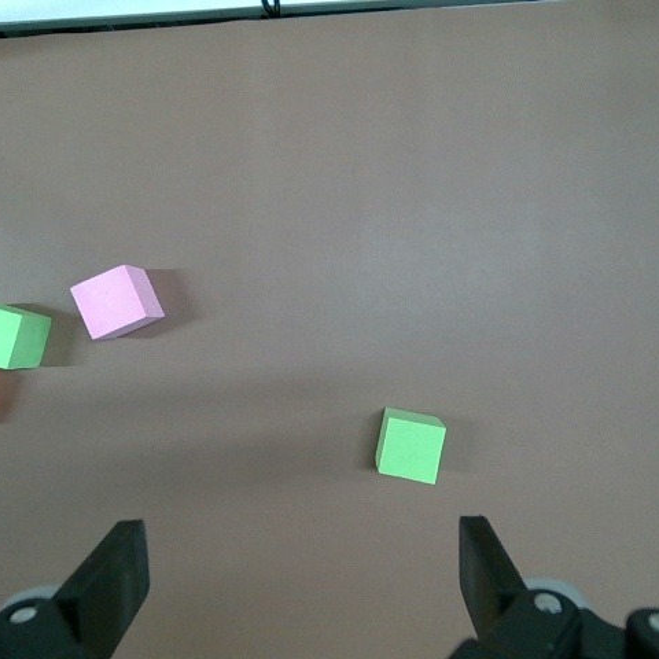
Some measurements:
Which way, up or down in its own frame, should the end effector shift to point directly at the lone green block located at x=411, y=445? down
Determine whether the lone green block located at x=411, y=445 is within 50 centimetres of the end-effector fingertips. yes
